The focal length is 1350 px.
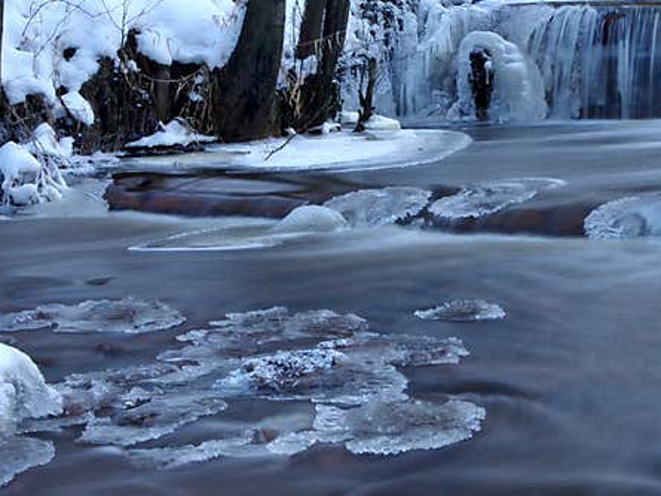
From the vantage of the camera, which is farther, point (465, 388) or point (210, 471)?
point (465, 388)

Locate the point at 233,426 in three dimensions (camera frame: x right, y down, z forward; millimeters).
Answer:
(-294, 546, 4107)

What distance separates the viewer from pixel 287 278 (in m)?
6.39

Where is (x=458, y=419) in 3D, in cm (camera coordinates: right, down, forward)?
(40, 53, 416)

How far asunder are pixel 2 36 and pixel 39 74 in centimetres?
86

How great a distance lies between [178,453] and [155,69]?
7.25 m

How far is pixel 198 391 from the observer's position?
450 centimetres

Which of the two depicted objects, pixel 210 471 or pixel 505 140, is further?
pixel 505 140

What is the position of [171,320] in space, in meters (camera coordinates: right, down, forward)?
(-0.66, 0.30, 5.62)

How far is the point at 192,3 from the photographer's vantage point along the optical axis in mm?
11218

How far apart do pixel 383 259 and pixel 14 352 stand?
2.73 meters

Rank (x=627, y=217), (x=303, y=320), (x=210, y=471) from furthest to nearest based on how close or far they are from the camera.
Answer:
(x=627, y=217) → (x=303, y=320) → (x=210, y=471)

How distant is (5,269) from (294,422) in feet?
10.4

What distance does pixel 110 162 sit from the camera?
10156 millimetres

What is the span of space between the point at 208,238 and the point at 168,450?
12.1ft

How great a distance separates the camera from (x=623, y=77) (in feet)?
42.6

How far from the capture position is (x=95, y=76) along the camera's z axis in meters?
10.4

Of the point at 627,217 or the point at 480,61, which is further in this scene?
the point at 480,61

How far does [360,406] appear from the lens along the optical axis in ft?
14.1

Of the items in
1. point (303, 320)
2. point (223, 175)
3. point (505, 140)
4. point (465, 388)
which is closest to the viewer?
point (465, 388)

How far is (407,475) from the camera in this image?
12.0 ft

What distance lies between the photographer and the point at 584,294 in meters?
5.88

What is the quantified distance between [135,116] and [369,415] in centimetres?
701
